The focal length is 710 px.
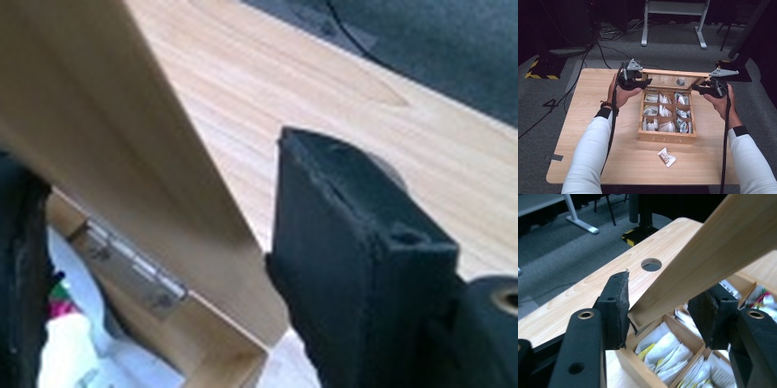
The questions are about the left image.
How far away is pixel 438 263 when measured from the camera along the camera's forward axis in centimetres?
7.7

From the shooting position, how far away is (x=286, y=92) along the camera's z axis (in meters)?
0.370

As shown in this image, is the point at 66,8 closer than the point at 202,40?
Yes

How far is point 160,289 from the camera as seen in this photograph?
205 mm

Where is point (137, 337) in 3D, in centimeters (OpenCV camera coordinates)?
(-3.7, 4.3, 21.3)

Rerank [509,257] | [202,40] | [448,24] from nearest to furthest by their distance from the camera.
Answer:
[509,257]
[202,40]
[448,24]

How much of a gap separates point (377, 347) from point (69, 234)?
14.6 cm

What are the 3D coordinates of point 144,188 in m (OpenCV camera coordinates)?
(-0.014, -0.001, 0.084)

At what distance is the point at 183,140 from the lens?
84 millimetres

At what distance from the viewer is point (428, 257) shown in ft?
0.252

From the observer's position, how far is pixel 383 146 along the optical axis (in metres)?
0.358

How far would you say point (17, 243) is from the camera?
73 mm

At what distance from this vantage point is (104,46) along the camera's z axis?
0.064 metres

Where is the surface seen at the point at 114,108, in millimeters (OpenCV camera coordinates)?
(-15, -9, 70)

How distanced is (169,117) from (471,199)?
287mm

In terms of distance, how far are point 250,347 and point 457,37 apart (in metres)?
1.413

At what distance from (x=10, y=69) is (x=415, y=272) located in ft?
0.150

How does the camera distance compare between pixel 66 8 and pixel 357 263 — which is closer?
pixel 66 8

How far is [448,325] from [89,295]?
0.145 metres

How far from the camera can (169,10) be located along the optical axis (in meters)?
0.397

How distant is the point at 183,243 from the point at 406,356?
36mm

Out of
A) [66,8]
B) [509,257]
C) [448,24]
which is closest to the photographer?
[66,8]

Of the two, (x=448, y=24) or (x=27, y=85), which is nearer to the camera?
(x=27, y=85)
